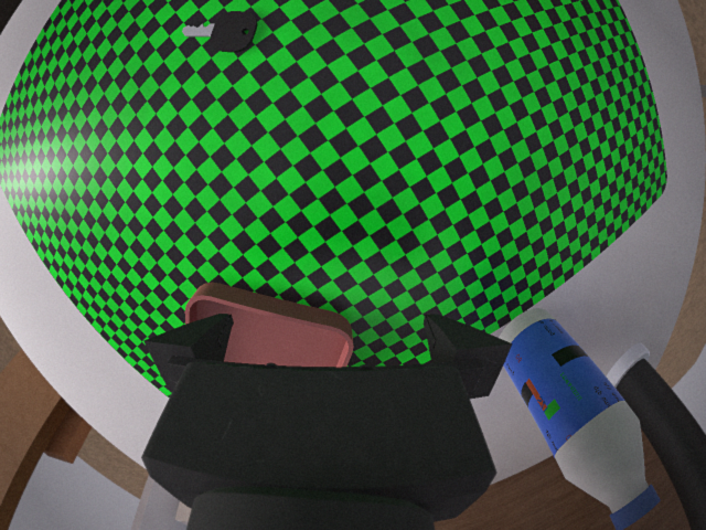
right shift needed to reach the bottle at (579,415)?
yes
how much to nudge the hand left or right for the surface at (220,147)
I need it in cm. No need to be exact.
Estimate: 6 centimetres to the left.
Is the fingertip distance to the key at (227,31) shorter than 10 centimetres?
no
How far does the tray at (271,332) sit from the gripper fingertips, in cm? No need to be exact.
6 centimetres in a straight line.
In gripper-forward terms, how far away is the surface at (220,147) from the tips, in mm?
I'd say 30 millimetres.
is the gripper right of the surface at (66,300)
yes
